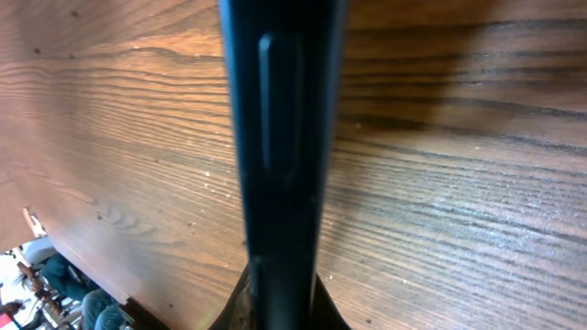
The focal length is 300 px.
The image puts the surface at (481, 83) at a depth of 9 cm.
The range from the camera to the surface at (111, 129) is 25 cm.
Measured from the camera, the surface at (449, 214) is 11 cm away.
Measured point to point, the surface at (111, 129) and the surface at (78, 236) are 36 cm apart.
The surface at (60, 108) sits 30 cm from the camera.
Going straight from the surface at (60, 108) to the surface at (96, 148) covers 6 cm.
